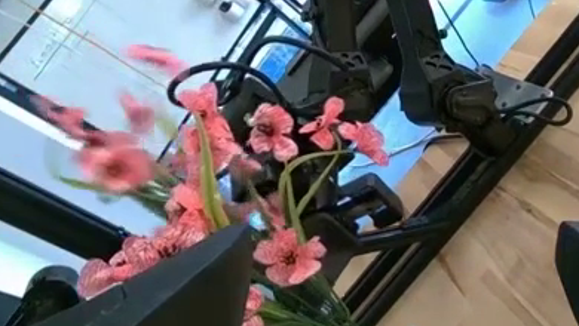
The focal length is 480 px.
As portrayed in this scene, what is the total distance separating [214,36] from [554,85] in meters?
2.662

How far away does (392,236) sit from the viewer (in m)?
0.587

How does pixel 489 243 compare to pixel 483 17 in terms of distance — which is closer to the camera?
pixel 489 243

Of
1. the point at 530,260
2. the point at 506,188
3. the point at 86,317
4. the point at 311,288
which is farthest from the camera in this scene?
the point at 506,188

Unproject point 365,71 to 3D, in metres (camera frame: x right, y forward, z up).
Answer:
(0.081, 0.497, 0.095)

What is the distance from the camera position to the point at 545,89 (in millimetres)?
565

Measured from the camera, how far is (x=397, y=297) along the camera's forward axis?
24.65 inches

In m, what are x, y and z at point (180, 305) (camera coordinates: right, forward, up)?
(-0.016, 0.077, -0.022)

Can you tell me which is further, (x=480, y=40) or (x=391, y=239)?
(x=480, y=40)

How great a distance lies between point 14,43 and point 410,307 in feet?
8.998

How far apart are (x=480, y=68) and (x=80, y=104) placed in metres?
2.547

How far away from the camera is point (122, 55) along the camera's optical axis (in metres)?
2.873

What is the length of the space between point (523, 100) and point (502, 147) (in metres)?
0.068

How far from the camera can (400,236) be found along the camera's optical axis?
590 mm

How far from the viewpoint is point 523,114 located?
0.566 meters

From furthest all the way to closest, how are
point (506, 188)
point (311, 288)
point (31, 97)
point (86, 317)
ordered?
point (31, 97)
point (506, 188)
point (311, 288)
point (86, 317)

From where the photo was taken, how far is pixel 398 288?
62.4 centimetres

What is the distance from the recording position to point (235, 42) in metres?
3.066

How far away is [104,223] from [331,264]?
0.257 m

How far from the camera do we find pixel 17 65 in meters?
2.717

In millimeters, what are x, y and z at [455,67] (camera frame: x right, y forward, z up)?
(194, 542, 112)

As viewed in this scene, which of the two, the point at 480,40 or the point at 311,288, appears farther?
the point at 480,40

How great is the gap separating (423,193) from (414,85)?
8.30 inches
